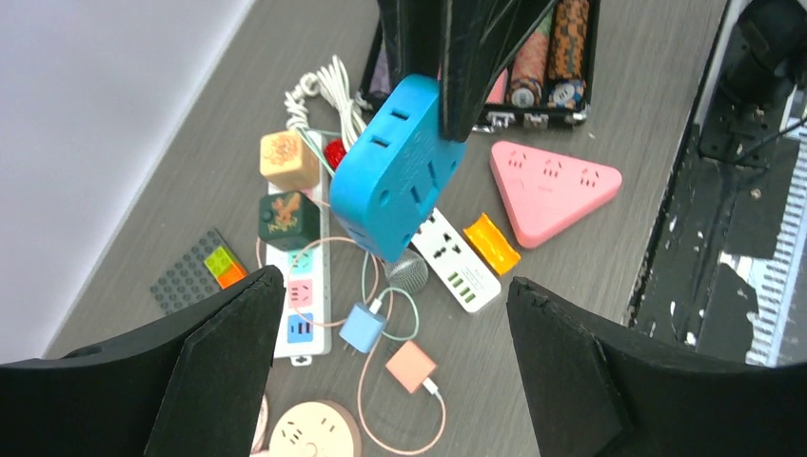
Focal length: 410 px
(1) A time-of-flight sensor at the camera times light round trips. Which gives the longer round trip: the white power strip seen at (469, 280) or the blue plug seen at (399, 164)?
Solution: the white power strip
(2) Seen from the wrist camera, should the robot steer its gripper left or right to approach the white power strip?
Solution: right
(3) If a left-to-right scan line sweeps across the photo, does it pass the gripper after or before the white power strip?
Solution: before
(4) By the rule that equal-sized things look smaller with distance, which of two equal-sized objects at these positions would seem largest, the white power strip or the blue plug?
Solution: the blue plug
